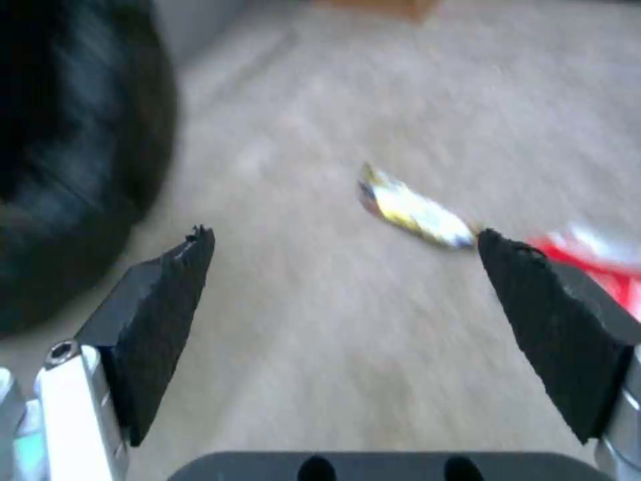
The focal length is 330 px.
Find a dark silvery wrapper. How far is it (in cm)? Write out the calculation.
Position in the image: (412, 215)
Endpoints: (358, 181), (472, 247)
Apparent size = √((472 - 358)² + (247 - 181)²) = 132 px
True size ≈ 19.6 cm
Depth = focal length · true size / apparent size = 330 · 19.6 / 132 = 49.0 cm
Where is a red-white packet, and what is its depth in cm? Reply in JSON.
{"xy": [601, 257], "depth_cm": 37.0}
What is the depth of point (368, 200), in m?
0.531
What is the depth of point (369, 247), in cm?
47.2
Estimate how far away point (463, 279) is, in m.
0.428
